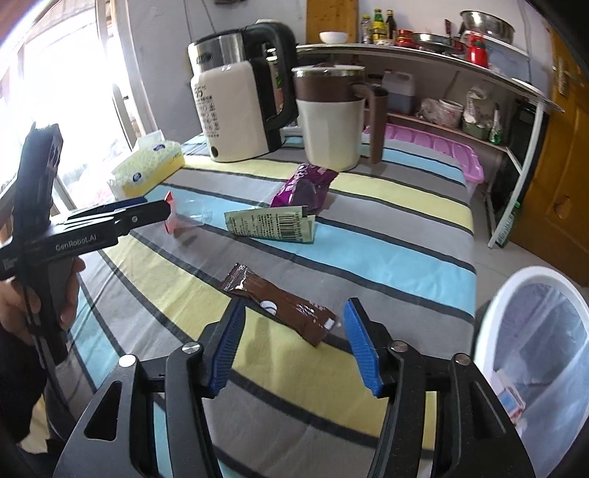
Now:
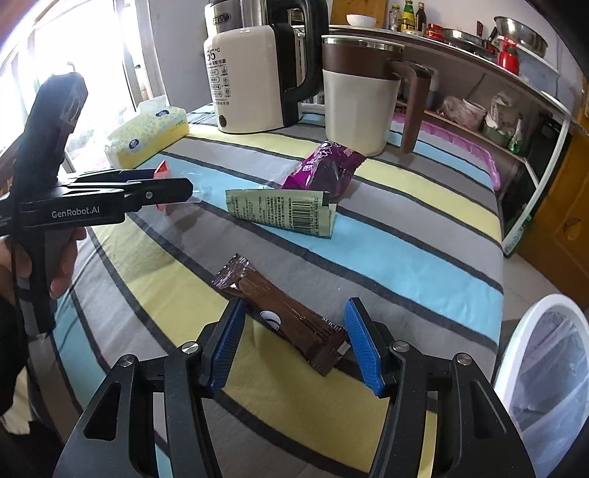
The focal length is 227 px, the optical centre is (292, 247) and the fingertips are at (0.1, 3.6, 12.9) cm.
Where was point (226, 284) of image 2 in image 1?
[232, 287]
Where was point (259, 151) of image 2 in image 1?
[249, 176]
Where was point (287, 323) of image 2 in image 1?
[282, 308]
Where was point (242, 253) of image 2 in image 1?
[242, 262]
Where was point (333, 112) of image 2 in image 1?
[309, 135]
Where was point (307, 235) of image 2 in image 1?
[294, 243]
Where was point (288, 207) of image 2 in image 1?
[275, 221]
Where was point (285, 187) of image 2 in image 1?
[273, 205]
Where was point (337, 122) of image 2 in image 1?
[313, 144]
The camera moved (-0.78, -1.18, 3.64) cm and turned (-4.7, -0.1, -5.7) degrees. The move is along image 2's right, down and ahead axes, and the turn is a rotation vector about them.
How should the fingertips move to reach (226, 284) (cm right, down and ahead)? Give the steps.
Same point in image 1: (232, 287)
Lens distortion: small
Without the rotation = (232, 287) rotated by (4.7, 0.1, 5.7) degrees = (230, 262)
Shift in y = 262 - 284 = -22 px
Pixels from centre = 262 - 247 = 15 px
Depth = (focal length × move down - pixels from centre × move ahead) / shift = (227 × (-1.18) - 15 × 3.64) / (-22) = (-267.86 - 54.6) / (-22) = -322.46 / (-22) = 14.7 cm
Right of the camera ≈ -4.4 cm
Down from the camera ≈ 2.5 cm
Offset = (right, down, depth) - fingertips = (-4.4, 2.5, 14.7) - (0.1, 3.6, 12.9) = (-4.5, -1.1, 1.8) cm
Is that point where the fingertips would close? no
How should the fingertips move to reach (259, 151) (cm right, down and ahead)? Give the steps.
Same point in image 1: (249, 176)
Lens distortion: small
Without the rotation = (249, 176) rotated by (4.7, 0.1, 5.7) degrees = (257, 151)
Shift in x = 257 - 259 = -2 px, too small to triangulate
Depth ≈ 25.3 cm
Right of the camera ≈ -4.0 cm
Down from the camera ≈ -11.5 cm
Offset = (right, down, depth) - fingertips = (-4.0, -11.5, 25.3) - (0.1, 3.6, 12.9) = (-4.1, -15.1, 12.4) cm
Is that point where the fingertips would close? no
